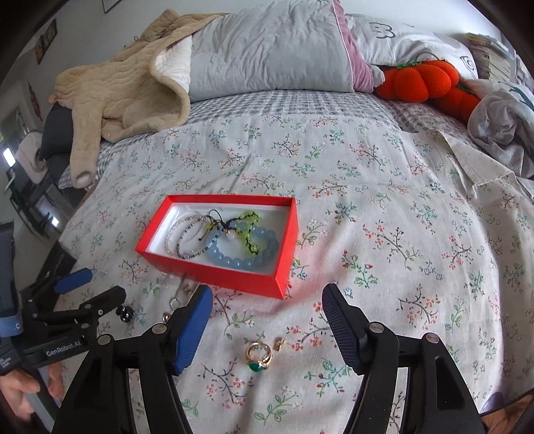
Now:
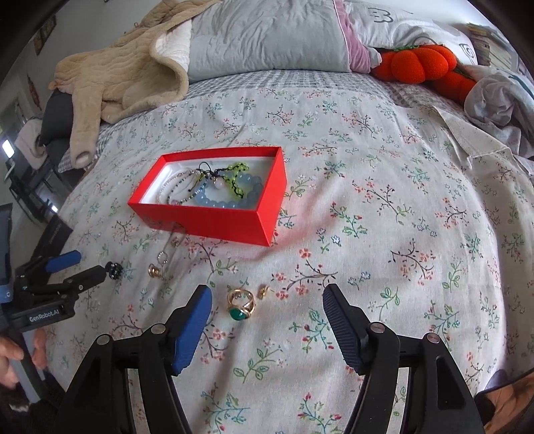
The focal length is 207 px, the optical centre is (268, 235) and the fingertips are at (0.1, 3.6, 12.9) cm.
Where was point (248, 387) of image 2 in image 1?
[268, 428]
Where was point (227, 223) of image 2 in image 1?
[242, 280]
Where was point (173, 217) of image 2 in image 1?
[185, 269]
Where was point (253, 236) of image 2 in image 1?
[268, 292]
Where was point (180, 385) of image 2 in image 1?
[203, 426]
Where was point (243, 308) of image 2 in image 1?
[261, 362]
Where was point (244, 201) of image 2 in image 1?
[259, 260]
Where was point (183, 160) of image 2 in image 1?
[191, 202]
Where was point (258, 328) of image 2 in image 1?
[276, 377]
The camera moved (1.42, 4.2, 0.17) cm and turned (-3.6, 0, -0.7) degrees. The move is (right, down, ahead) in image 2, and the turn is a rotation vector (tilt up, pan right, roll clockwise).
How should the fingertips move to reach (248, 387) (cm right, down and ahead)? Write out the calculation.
Match in image 1: (268, 428)
Lens distortion: too large to triangulate
Estimated depth ~ 13.3 cm
Right of the camera ~ -1.6 cm
Down from the camera ~ 12.3 cm
Offset = (right, down, depth) - fingertips = (-1.6, 12.3, 13.3) - (0.1, 3.6, 12.9) = (-1.7, 8.7, 0.4) cm
If I closed now, would that point be between the fingertips? no
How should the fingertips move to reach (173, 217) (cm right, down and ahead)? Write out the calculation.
Match in image 1: (185, 269)
Lens distortion: too large to triangulate
Estimated depth ~ 20.8 cm
Right of the camera ~ -10.3 cm
Down from the camera ~ -1.9 cm
Offset = (right, down, depth) - fingertips = (-10.3, -1.9, 20.8) - (0.1, 3.6, 12.9) = (-10.4, -5.5, 7.9) cm
If I closed now, would that point be between the fingertips? no
